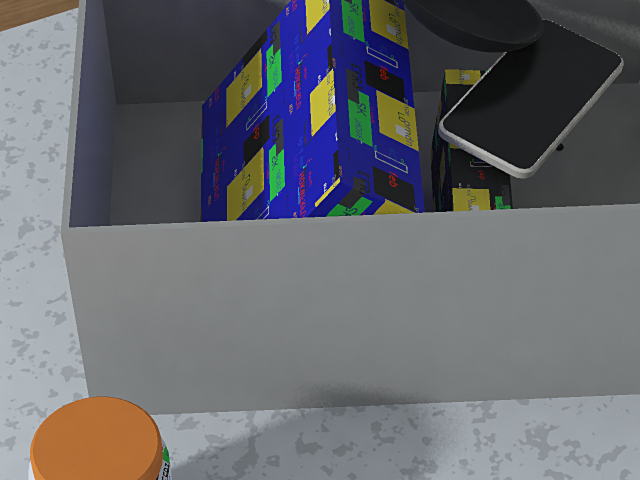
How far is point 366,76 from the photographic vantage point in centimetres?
124.9

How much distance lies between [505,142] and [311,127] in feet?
0.411

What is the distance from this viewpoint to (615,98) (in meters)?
1.451

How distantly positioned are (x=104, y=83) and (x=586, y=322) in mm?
394

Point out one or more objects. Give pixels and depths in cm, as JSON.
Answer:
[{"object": "box", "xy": [315, 119], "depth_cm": 122.5}, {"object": "phone", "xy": [531, 100], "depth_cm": 127.5}]

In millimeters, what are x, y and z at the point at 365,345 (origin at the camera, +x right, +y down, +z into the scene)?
(28, 66, 1215)

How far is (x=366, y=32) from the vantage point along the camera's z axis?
1282mm

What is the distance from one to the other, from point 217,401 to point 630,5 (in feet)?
1.401

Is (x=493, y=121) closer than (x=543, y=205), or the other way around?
(x=493, y=121)

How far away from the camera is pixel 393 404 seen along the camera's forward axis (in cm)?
125.8

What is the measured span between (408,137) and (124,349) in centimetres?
22.2

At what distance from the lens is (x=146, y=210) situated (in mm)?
1382

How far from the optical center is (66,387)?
127.5cm

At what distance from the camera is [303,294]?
46.43 inches

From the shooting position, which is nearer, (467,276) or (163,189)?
(467,276)

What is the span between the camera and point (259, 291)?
1.176 m

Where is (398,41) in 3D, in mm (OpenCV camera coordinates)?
(52, -132, 1299)
